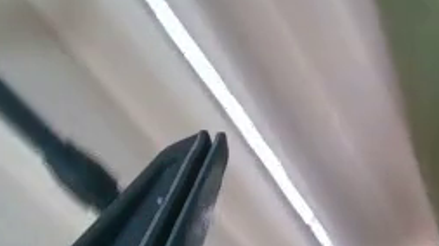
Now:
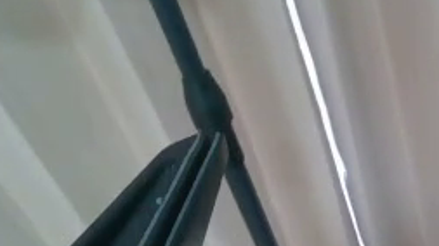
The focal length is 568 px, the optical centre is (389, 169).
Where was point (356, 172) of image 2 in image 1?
[293, 170]
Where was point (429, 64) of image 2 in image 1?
[338, 44]
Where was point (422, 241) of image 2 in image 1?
[384, 218]
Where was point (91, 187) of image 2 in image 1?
out of view
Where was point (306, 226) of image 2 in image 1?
[260, 235]
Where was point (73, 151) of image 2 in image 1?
out of view
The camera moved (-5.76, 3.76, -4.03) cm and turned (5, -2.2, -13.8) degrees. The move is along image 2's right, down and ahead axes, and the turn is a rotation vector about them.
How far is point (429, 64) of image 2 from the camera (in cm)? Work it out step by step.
Same point in image 1: (338, 44)
Lens distortion: small
Without the rotation = (338, 44) rotated by (-5, 2.2, 13.8) degrees = (385, 89)
Shift in x = 385 - 429 = -44 px
Pixels from centre = 385 - 389 = -4 px
Depth = (focal length * move right - pixels from centre * move ahead) / shift = (568 * (-5.76) - (-4) * (-4.03)) / (-44) = (-3271.68 - 16.12) / (-44) = -3287.8 / (-44) = 74.7 cm
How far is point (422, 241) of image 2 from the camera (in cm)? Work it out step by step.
Same point in image 1: (384, 218)
Lens distortion: small
Without the rotation = (384, 218) rotated by (-5, 2.2, 13.8) degrees = (388, 268)
Shift in x = 388 - 422 = -34 px
Pixels from centre = 388 - 389 = -1 px
Depth = (focal length * move right - pixels from centre * move ahead) / shift = (568 * (-5.76) - (-1) * (-4.03)) / (-34) = (-3271.68 - 4.03) / (-34) = -3275.71 / (-34) = 96.3 cm
